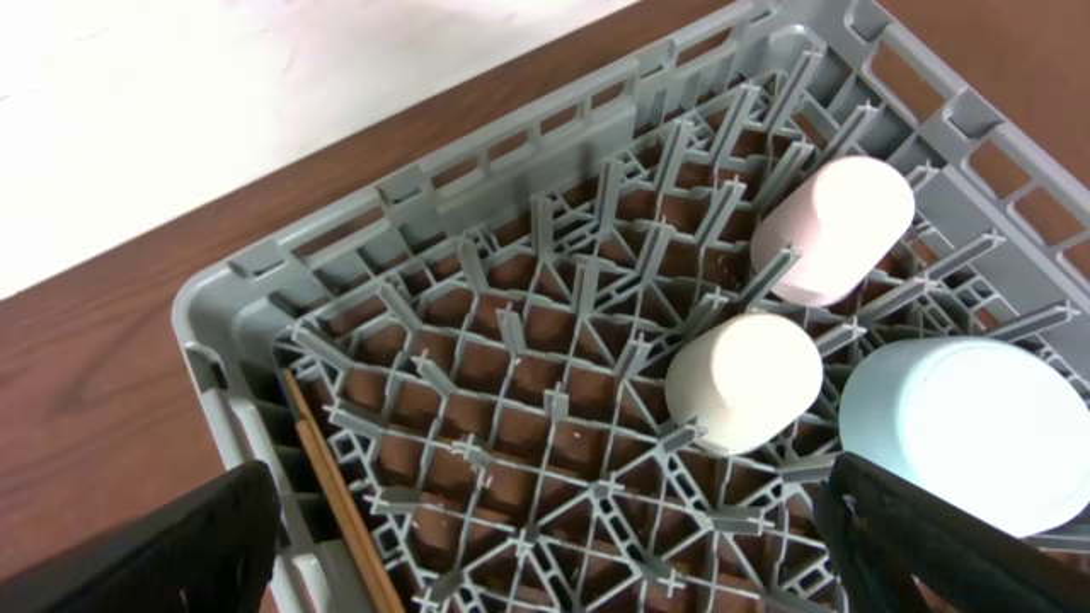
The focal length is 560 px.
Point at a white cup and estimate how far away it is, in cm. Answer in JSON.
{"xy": [746, 382], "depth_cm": 27.8}
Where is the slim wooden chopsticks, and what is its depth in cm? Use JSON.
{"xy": [341, 509], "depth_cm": 33.9}
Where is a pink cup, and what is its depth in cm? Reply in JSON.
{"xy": [837, 230], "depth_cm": 30.9}
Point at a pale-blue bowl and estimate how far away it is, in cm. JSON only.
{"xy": [963, 433], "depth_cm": 27.2}
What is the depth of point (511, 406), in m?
0.377
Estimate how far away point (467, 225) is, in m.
0.411
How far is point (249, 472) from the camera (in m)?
0.088
